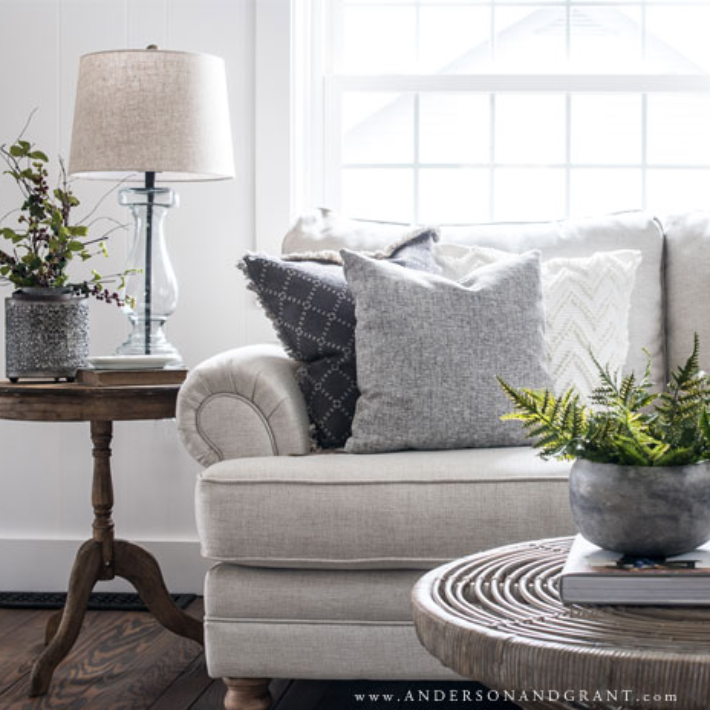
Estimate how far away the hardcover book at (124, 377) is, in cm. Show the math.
Endpoints: (76, 377), (185, 377)
Real size: about 24.3 cm
Size in the image = 185 - 76 = 109 px
Focal length: about 1080 px
Distance = focal length * real size / size in the image = 1080 * 24.3 / 109 = 240.8 cm
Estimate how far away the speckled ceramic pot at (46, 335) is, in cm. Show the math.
Endpoints: (46, 290), (46, 381)
Real size: about 21.0 cm
Size in the image = 381 - 290 = 91 px
Distance = focal length * real size / size in the image = 1080 * 21.0 / 91 = 249.2 cm
